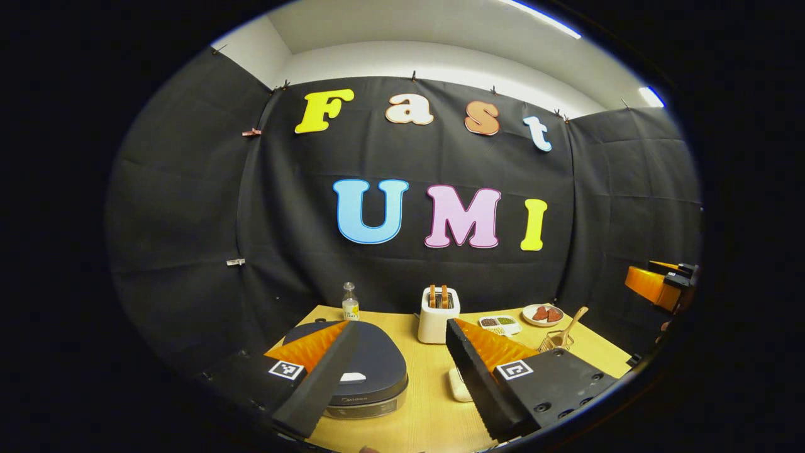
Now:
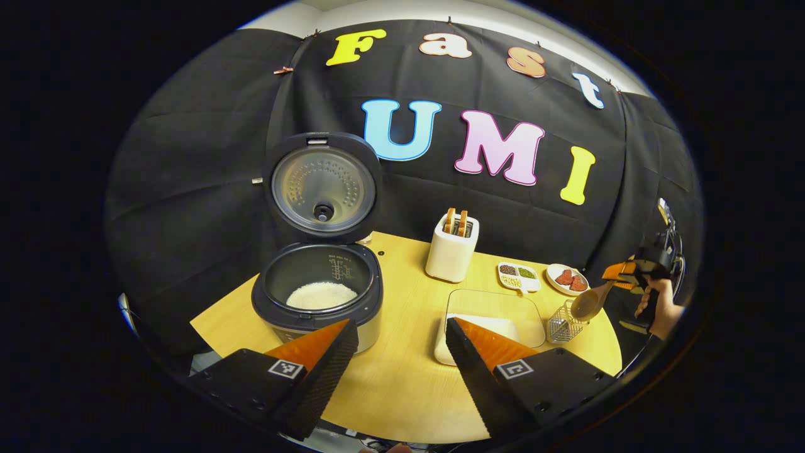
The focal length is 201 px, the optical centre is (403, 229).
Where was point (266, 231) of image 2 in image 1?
[247, 311]
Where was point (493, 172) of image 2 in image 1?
[459, 243]
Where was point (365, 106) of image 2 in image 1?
[336, 186]
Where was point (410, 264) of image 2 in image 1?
[402, 335]
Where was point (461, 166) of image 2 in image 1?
[431, 242]
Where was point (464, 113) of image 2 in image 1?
[429, 189]
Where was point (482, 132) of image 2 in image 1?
[446, 206]
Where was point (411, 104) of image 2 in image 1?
[380, 184]
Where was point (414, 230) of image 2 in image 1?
[397, 305]
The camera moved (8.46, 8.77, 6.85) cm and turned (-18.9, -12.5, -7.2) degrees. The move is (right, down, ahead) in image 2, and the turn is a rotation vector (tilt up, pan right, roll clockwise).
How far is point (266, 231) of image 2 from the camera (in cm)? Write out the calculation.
Same point in image 1: (247, 311)
Lens distortion: too large to triangulate
Depth by eye: about 89.8 cm
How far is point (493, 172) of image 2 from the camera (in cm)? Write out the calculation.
Same point in image 1: (459, 243)
Lens distortion: too large to triangulate
Depth by eye: about 70.4 cm
